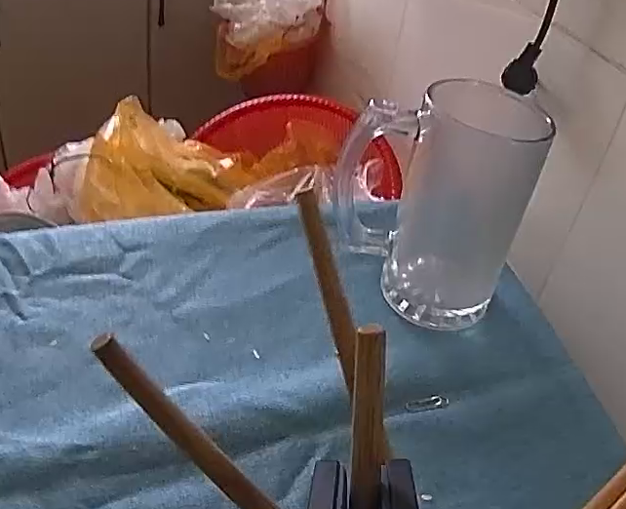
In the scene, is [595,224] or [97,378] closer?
[97,378]

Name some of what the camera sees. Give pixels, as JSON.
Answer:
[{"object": "glass mug", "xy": [466, 220]}]

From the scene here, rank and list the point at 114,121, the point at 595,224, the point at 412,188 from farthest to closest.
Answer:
the point at 114,121 → the point at 595,224 → the point at 412,188

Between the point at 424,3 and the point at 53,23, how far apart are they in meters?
0.815

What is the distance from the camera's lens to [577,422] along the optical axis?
34.4 cm

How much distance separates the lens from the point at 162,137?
74.6cm

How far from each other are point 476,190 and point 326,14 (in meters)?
0.917

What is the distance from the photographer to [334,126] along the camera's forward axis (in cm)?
81.6

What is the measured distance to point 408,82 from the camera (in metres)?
0.841

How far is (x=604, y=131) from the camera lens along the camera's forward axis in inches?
18.96

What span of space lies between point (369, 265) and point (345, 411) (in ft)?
0.442

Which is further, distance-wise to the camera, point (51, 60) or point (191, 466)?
point (51, 60)

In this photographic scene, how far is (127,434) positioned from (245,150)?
599 millimetres

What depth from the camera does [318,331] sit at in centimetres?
38.2

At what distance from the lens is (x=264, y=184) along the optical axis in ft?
2.519

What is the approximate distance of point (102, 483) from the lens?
28.1 cm

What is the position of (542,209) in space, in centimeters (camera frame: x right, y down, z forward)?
(23.3, -5.0, 58.1)

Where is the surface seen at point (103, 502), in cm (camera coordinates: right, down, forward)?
(-10.9, 12.3, 27.4)
